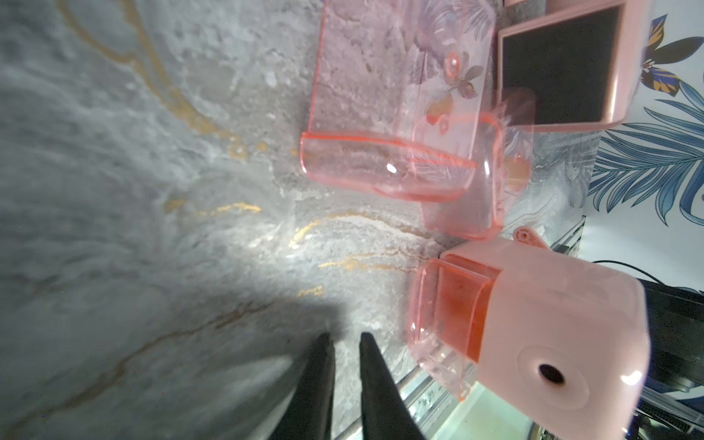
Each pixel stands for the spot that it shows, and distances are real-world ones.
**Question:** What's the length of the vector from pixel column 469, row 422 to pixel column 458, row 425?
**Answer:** about 2.7 cm

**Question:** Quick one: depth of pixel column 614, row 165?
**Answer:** about 47.9 cm

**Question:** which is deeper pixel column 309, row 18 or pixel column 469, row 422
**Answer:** pixel column 469, row 422

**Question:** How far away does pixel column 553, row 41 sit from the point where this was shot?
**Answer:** about 11.7 cm

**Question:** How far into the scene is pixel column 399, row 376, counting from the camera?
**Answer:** about 13.9 cm

